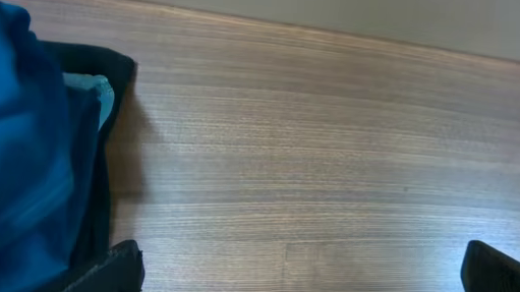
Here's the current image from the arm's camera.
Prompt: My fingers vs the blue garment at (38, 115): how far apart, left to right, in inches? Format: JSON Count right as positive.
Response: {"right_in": -7.9}

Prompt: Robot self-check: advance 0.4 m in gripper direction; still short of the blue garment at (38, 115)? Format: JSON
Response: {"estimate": false}

